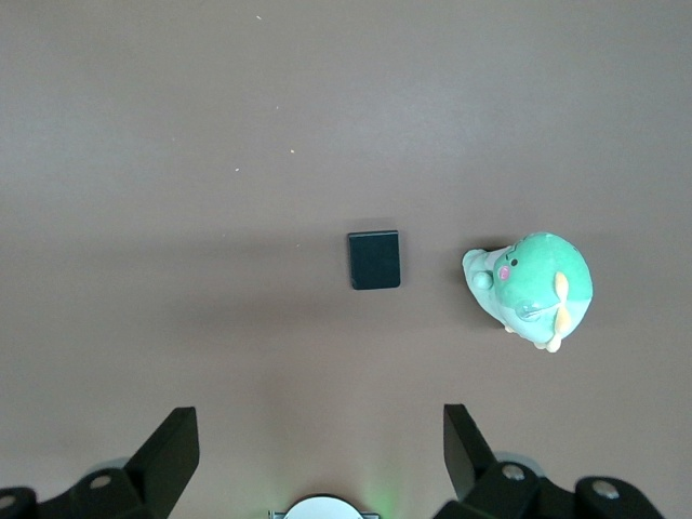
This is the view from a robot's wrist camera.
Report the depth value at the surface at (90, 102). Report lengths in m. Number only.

0.583

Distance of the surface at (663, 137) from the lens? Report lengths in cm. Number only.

56.9

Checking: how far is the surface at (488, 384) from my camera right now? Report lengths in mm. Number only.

653

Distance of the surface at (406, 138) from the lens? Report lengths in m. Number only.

0.581

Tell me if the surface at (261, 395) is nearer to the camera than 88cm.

Yes.

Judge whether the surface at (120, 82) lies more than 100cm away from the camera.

No.

